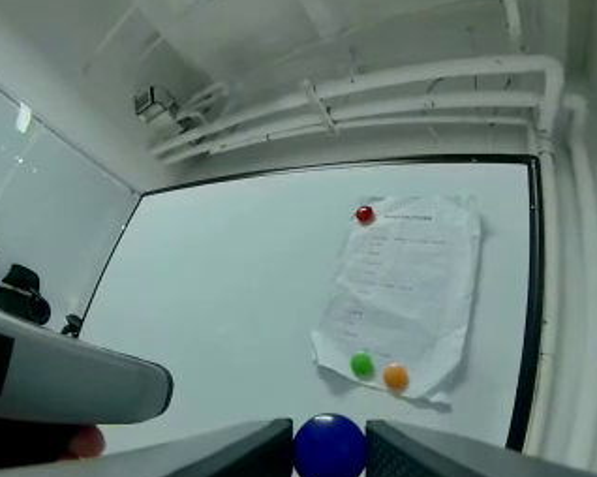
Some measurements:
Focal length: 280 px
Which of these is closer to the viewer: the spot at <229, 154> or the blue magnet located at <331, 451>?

the blue magnet located at <331, 451>

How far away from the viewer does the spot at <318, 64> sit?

approx. 230.5 cm

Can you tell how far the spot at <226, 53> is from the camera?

approx. 253.5 cm

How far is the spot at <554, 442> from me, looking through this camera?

approx. 61.7 cm

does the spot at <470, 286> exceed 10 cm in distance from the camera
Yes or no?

yes

